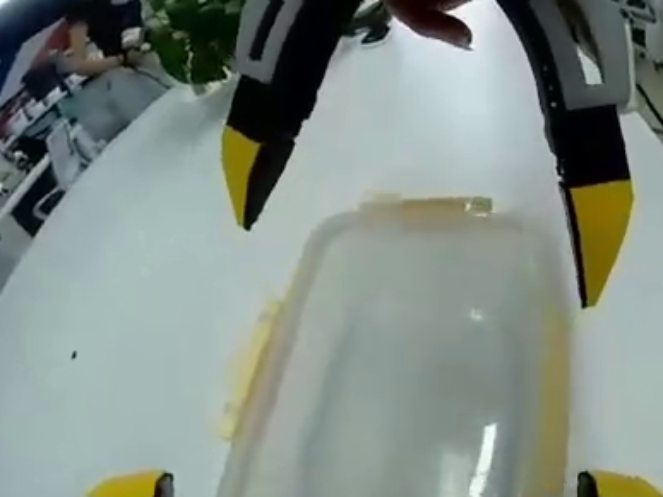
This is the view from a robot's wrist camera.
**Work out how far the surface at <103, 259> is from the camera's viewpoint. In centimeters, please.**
approximately 43.2 cm

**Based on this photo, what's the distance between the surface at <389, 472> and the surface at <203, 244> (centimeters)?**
approximately 27.4 cm

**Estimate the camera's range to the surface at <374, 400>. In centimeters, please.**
approximately 18.3 cm

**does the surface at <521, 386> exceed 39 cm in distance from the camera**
nope

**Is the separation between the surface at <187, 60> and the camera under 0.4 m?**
nope

